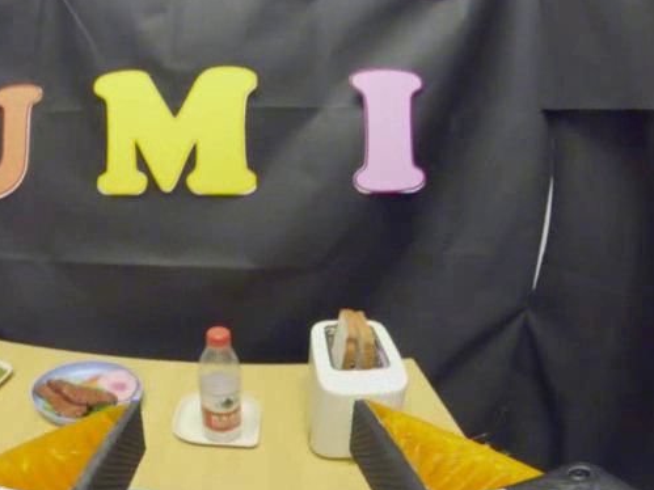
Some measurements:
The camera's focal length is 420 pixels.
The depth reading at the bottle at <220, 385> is 0.526 m.
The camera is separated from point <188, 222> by 0.836 m.
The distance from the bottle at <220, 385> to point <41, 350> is 0.500 m.
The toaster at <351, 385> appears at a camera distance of 0.502 m.
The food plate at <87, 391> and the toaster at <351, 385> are 0.445 m apart.
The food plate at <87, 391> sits 0.590 m from the camera.
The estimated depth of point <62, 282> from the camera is 0.807 m.
